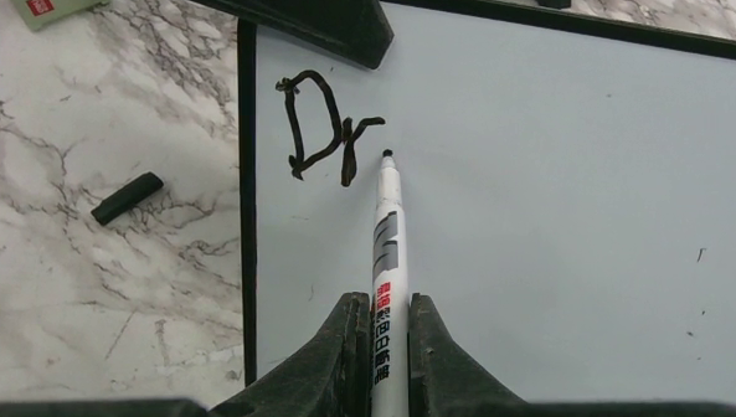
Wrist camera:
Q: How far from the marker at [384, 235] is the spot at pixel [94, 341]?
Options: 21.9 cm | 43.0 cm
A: 21.9 cm
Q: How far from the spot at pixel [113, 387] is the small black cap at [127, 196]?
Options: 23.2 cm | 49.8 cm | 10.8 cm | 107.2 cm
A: 10.8 cm
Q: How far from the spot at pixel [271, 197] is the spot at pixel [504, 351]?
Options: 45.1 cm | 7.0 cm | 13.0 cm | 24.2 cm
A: 13.0 cm
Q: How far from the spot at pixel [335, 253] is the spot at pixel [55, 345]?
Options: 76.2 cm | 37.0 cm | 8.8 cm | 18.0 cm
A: 18.0 cm
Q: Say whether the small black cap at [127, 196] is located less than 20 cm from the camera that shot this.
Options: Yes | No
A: No
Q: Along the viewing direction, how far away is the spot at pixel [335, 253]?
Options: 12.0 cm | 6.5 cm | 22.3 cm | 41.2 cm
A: 22.3 cm
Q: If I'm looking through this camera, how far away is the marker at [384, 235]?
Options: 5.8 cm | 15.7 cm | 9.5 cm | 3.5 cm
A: 15.7 cm
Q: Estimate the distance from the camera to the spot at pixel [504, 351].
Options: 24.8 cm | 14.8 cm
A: 24.8 cm
